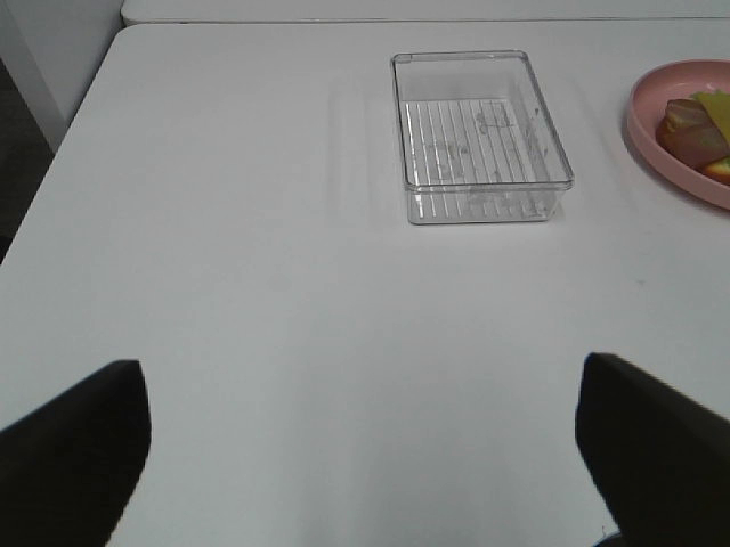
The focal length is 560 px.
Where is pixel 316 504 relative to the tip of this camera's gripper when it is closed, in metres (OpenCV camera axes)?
(-0.027, 0.117, 0.208)

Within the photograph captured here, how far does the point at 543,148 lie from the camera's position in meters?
0.499

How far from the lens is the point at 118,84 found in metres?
0.601

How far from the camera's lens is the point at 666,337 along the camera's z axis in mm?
404

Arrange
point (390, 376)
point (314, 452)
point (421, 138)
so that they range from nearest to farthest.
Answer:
point (314, 452)
point (390, 376)
point (421, 138)

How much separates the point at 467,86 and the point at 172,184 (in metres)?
0.306

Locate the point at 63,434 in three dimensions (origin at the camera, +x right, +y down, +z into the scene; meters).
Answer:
(-0.047, 0.029, 0.089)

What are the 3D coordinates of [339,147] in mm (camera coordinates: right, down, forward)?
(-23, -97, 538)

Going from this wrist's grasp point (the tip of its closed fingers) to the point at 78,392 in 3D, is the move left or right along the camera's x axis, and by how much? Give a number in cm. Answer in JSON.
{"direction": "left", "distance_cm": 5.0}

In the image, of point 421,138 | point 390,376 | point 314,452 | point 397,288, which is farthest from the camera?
point 421,138

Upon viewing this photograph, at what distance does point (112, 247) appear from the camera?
45.6cm

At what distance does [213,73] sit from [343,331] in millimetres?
357

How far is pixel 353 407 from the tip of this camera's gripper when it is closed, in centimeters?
25.8

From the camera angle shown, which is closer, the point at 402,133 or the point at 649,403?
the point at 649,403

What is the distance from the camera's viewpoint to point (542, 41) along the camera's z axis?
2.155ft

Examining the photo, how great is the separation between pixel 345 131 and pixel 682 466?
1.620ft

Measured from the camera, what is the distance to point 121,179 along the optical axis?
50.8cm

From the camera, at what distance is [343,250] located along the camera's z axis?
456 mm

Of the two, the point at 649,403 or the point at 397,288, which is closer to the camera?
the point at 649,403

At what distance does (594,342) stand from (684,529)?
0.336 meters

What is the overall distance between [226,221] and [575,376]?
0.296 metres

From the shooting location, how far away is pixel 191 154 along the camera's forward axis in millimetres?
530

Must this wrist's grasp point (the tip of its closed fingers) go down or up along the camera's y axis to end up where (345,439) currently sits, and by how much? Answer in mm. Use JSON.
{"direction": "down", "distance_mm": 88}

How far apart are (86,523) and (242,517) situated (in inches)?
10.01

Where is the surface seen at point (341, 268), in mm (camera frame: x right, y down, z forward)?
(-17, 16, 444)

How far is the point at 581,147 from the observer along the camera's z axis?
0.539m

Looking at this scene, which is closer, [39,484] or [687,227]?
[39,484]
